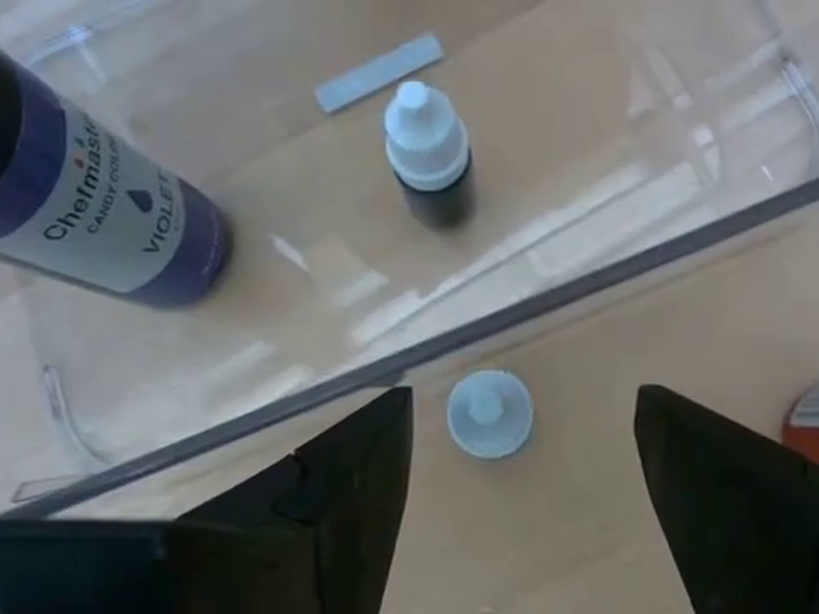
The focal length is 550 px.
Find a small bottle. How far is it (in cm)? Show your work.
Location: (427, 144)
Opposite edges: (388, 158), (470, 151)
Apparent span = √((470 - 388)² + (158 - 151)²) = 82 px
True span ≈ 1.8 cm
Depth = focal length · true span / apparent span = 550 · 1.8 / 82 = 12.1 cm
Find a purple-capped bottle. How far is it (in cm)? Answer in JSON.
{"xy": [33, 190], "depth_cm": 9.3}
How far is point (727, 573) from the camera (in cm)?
7.6
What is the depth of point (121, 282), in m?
0.126
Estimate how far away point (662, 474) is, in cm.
9.4
